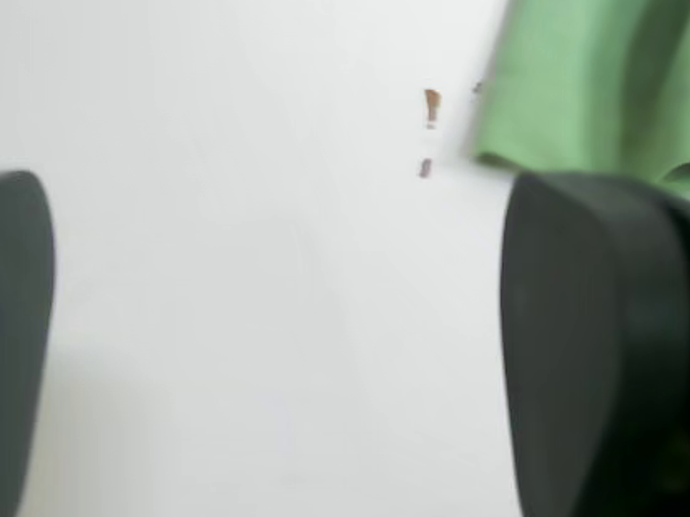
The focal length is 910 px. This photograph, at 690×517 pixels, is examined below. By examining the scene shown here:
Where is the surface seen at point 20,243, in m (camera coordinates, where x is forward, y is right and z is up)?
(0.103, -0.038, 0.002)

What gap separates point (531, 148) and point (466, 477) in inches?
2.95

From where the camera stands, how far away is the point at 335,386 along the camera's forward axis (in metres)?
0.20

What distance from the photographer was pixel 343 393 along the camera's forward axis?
0.19 metres

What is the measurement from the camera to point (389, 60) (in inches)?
8.74

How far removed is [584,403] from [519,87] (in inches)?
5.53

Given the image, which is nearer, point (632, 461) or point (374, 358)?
point (632, 461)

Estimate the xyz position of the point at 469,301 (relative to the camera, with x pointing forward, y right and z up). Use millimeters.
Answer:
(198, 27, -10)

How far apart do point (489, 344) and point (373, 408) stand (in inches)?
1.11

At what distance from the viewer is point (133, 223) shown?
216 mm

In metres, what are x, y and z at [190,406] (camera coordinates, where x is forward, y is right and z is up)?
(0.198, -0.034, -0.033)

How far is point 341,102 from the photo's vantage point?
220mm

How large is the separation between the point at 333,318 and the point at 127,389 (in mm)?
49

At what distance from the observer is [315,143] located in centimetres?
21.7

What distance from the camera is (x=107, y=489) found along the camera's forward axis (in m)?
0.19

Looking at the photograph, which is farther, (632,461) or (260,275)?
(260,275)

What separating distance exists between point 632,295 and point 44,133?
0.610 feet

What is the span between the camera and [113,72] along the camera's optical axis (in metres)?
0.23

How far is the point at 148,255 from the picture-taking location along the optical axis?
0.696ft

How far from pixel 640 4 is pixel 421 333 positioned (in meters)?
0.10
